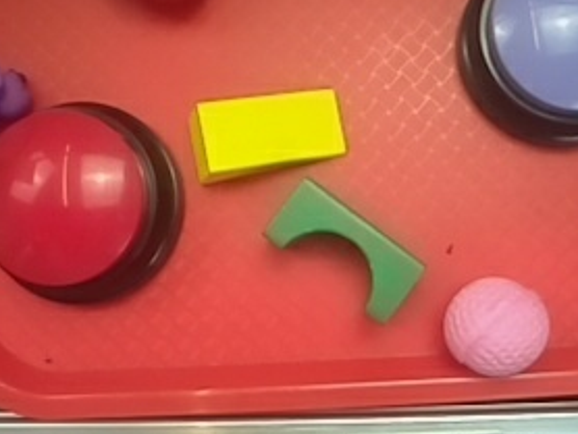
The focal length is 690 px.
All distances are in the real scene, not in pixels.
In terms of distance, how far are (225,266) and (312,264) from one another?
0.037m

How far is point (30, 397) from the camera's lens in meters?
0.292

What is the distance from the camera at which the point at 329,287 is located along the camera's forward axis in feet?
0.957

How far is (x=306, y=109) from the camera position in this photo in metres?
0.291

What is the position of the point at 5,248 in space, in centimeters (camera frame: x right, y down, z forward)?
(-11.3, 1.2, 28.3)

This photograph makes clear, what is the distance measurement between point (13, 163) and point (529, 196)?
0.695ft

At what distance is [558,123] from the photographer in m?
0.273

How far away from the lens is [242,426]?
289 mm

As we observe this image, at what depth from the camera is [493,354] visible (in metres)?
0.261

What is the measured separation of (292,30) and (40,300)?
16.1cm

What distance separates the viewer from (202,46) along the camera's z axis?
0.309 metres

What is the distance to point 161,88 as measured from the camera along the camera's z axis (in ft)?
1.015

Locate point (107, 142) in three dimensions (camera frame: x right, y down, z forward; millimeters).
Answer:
(-72, -30, 281)

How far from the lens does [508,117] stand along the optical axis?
11.16 inches

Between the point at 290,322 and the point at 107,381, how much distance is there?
0.266ft

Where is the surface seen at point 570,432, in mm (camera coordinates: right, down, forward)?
(117, 90, 272)

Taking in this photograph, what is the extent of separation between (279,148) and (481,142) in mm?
87

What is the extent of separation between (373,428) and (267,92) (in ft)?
0.496
